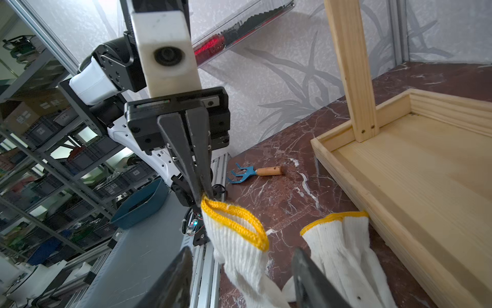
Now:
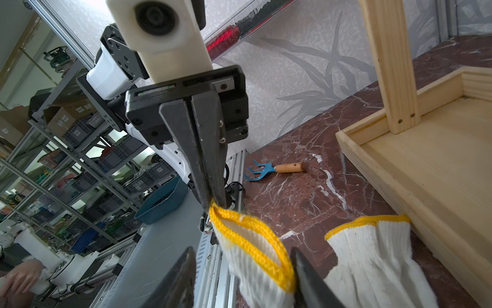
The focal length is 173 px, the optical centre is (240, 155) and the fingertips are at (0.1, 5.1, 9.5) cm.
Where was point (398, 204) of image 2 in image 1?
[360, 202]
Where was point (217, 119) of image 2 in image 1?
[206, 130]
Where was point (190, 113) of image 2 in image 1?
[184, 124]
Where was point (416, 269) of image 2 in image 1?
[373, 256]
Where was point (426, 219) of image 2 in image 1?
[379, 213]
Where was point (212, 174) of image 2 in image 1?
[203, 173]
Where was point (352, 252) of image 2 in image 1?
[322, 244]
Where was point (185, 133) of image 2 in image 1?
[181, 140]
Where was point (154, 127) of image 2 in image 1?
[149, 135]
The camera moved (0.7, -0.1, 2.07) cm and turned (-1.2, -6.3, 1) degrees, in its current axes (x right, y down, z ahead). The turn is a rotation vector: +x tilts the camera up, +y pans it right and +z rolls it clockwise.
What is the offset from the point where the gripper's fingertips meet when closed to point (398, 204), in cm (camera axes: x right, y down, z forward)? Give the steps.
Match in image 1: (360, 202)
Lens distortion: small
Without the rotation = (360, 202) rotated by (1.2, 6.3, -1) degrees = (391, 200)
Parallax in x = 391 - 398 = -7 px, too small to triangulate
Depth ≈ 23.2 cm
Right of the camera ≈ 21.3 cm
Down from the camera ≈ 6.2 cm
Offset = (right, down, depth) - fingertips = (21.3, 6.2, 23.2) - (0.1, 5.1, 9.5) = (21.2, 1.1, 13.7) cm
Between the fingers? no
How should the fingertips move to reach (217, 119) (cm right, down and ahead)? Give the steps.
Match in image 1: (206, 130)
Lens distortion: small
Without the rotation = (206, 130) rotated by (1.2, 6.3, -1) degrees = (225, 127)
Parallax in x = 225 - 217 = 8 px, too small to triangulate
Depth ≈ 12.9 cm
Right of the camera ≈ -1.7 cm
Down from the camera ≈ -2.5 cm
Offset = (right, down, depth) - fingertips = (-1.7, -2.5, 12.9) - (0.1, 5.1, 9.5) = (-1.8, -7.6, 3.4) cm
Between the fingers? no
